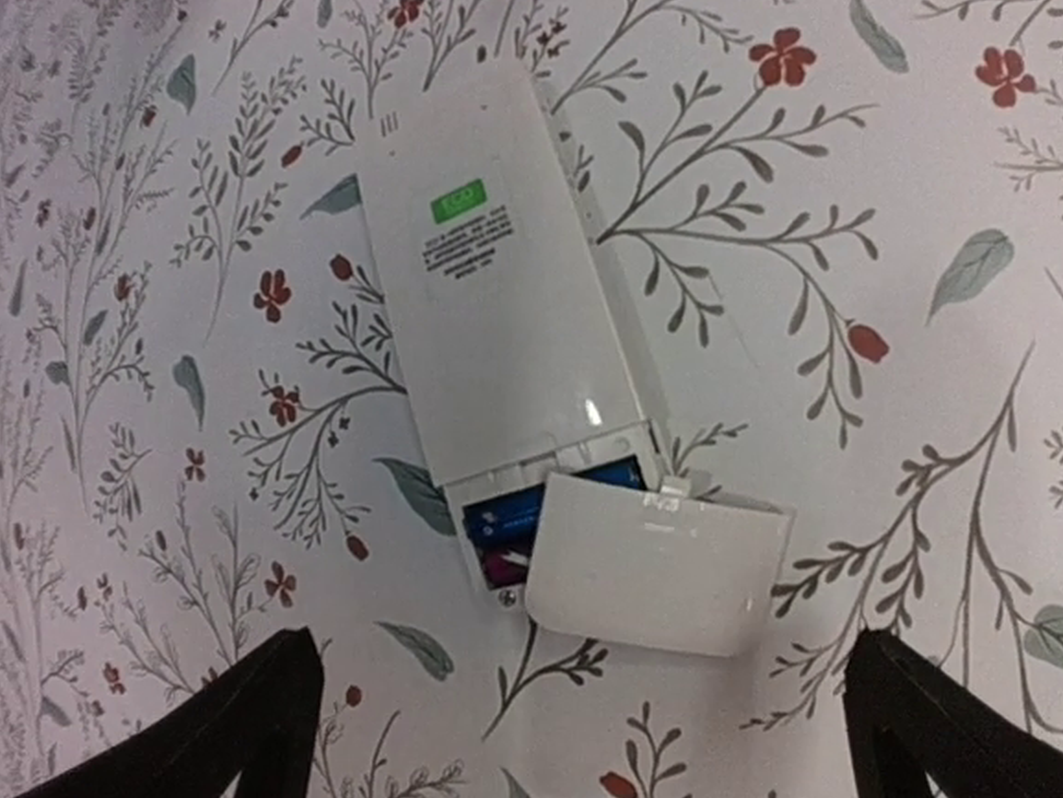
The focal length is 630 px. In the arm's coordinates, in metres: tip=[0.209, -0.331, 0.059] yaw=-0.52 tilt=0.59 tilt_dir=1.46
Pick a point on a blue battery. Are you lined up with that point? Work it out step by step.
Blue battery: pixel (527, 515)
Spot straight below the gripper: (633, 604)
Offset right in the image ~ -0.024 m
Offset up in the image ~ 0.021 m
Image right, in the arm's axes = (cos(yaw), sin(yaw)) = (cos(-0.52), sin(-0.52)) = (0.868, -0.497)
Image up, in the arm's axes = (-sin(yaw), cos(yaw)) = (0.497, 0.868)
Move = offset right * image right + offset up * image up = -0.024 * (0.868, -0.497) + 0.021 * (0.497, 0.868) = (-0.010, 0.030) m
New position = tip + move = (0.209, -0.331) + (-0.010, 0.030) = (0.199, -0.301) m
Distance to move = sqrt((-0.010)**2 + 0.030**2) = 0.032 m
Lined up (within 0.02 m)? 0.032 >= 0.02, so no
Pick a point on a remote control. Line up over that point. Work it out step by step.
Remote control: pixel (503, 281)
Spot straight below the gripper: (633, 604)
Offset right in the image ~ -0.030 m
Offset up in the image ~ 0.075 m
Image right, in the arm's axes = (cos(yaw), sin(yaw)) = (cos(-0.52), sin(-0.52)) = (0.868, -0.497)
Image up, in the arm's axes = (-sin(yaw), cos(yaw)) = (0.497, 0.868)
Move = offset right * image right + offset up * image up = -0.030 * (0.868, -0.497) + 0.075 * (0.497, 0.868) = (0.011, 0.080) m
New position = tip + move = (0.209, -0.331) + (0.011, 0.080) = (0.220, -0.251) m
Distance to move = sqrt(0.011**2 + 0.080**2) = 0.081 m
Already lined up (within 0.02 m)? 0.081 >= 0.02, so no
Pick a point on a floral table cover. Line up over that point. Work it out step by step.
Floral table cover: pixel (992, 198)
Spot straight below the gripper: (633, 604)
Offset right in the image ~ 0.091 m
Offset up in the image ~ 0.096 m
Image right, in the arm's axes = (cos(yaw), sin(yaw)) = (cos(-0.52), sin(-0.52)) = (0.868, -0.497)
Image up, in the arm's axes = (-sin(yaw), cos(yaw)) = (0.497, 0.868)
Move = offset right * image right + offset up * image up = 0.091 * (0.868, -0.497) + 0.096 * (0.497, 0.868) = (0.127, 0.038) m
New position = tip + move = (0.209, -0.331) + (0.127, 0.038) = (0.336, -0.293) m
Distance to move = sqrt(0.127**2 + 0.038**2) = 0.133 m
Already lined up (within 0.02 m)? 0.133 >= 0.02, so no
